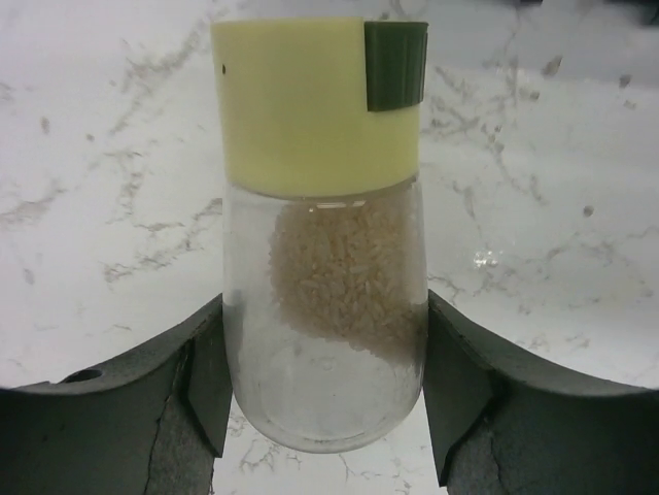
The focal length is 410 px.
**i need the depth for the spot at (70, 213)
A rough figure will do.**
approx. 28 centimeters

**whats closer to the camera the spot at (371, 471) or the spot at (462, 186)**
the spot at (462, 186)

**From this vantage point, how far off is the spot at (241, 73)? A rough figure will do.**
approx. 8 centimeters

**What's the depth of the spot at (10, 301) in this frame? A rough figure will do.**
approx. 30 centimeters

